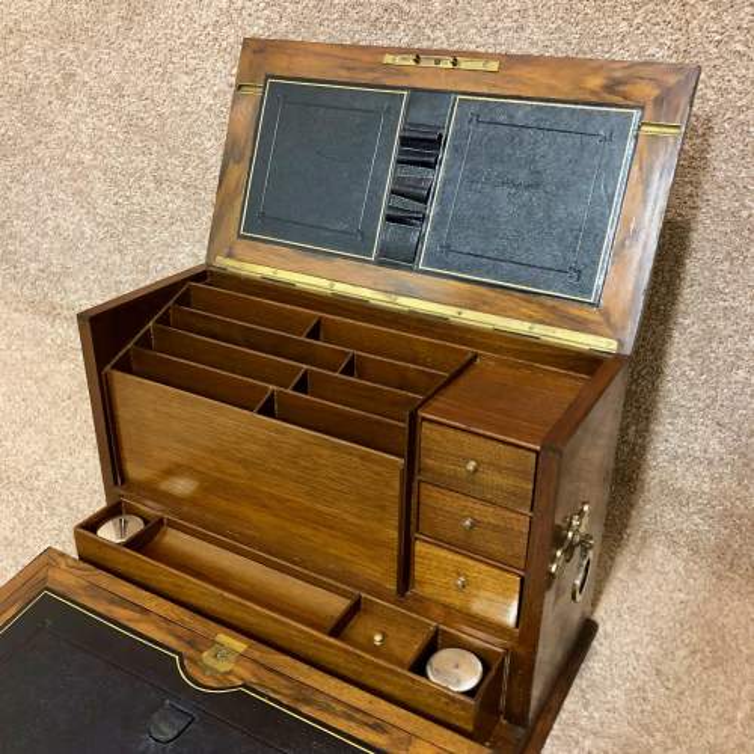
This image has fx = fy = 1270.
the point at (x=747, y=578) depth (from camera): 1.310 m
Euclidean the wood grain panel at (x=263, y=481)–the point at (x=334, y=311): 0.176 m
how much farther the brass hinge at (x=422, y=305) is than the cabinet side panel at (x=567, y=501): 0.146 m
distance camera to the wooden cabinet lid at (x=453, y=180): 1.083 m
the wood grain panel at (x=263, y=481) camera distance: 1.041 m
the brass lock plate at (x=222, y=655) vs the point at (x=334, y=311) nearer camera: the brass lock plate at (x=222, y=655)
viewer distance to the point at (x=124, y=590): 1.032 m
